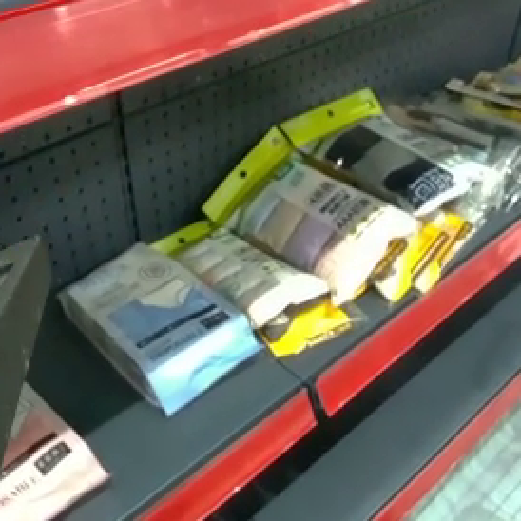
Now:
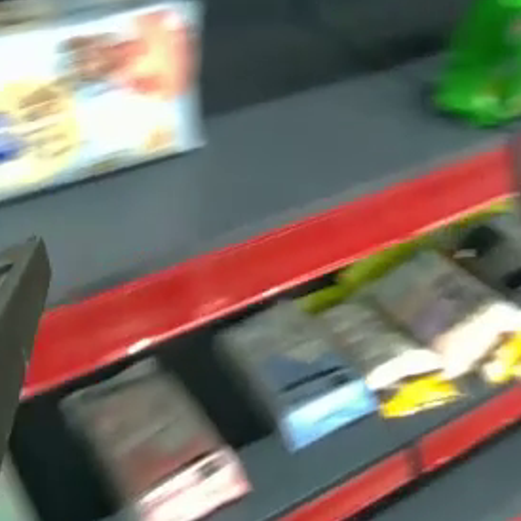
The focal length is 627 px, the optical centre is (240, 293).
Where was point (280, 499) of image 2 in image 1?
[156, 476]
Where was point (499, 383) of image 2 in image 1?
[396, 301]
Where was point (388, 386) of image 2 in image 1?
[273, 321]
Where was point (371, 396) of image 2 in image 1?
[255, 334]
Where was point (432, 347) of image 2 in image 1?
[317, 271]
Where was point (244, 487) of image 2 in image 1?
[100, 475]
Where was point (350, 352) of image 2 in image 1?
[223, 287]
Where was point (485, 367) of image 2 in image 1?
[380, 285]
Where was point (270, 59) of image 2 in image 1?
out of view
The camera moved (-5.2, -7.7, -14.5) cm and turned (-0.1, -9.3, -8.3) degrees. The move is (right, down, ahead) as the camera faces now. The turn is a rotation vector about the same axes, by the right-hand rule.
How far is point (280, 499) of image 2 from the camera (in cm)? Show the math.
In image 1: (156, 476)
Lens distortion: small
Without the rotation = (156, 476) rotated by (0.1, 9.3, 8.3) degrees = (233, 466)
Shift in x = 233 - 280 = -47 px
Pixels from centre = 233 - 240 = -7 px
Depth = (focal length * move right - pixels from centre * move ahead) / shift = (627 * (-5.2) - (-7) * (-14.5)) / (-47) = (-3260.4 - 101.5) / (-47) = -3361.9 / (-47) = 71.5 cm
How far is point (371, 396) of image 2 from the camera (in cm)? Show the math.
In image 1: (255, 334)
Lens distortion: small
Without the rotation = (255, 334) rotated by (0.1, 9.3, 8.3) degrees = (352, 343)
Shift in y = 343 - 396 = -53 px
Pixels from centre = 343 - 293 = 50 px
Depth = (focal length * move down - pixels from centre * move ahead) / shift = (627 * (-7.7) - 50 * (-14.5)) / (-53) = (-4827.9 - (-725)) / (-53) = -4102.9 / (-53) = 77.4 cm
